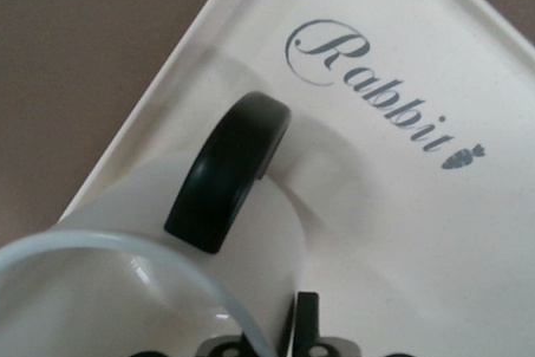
Prompt: what length is the black handle
Measure in cm. Reply in plain English.
Response: At its longest, the black handle measures roughly 5 cm.

Prompt: Test: the black handle width greater than 3.4 cm? Answer yes or no.
Response: No

Prompt: closer to camera: the black handle or the white cup? Reply in plain English.
Response: Between the black handle and the white cup, the one that comes first in depth is the black handle.

Prompt: What's the depth to the tray? Measure in cm. Reply in plain English.
Response: Looking through the camera, the tray is about 19 cm away.

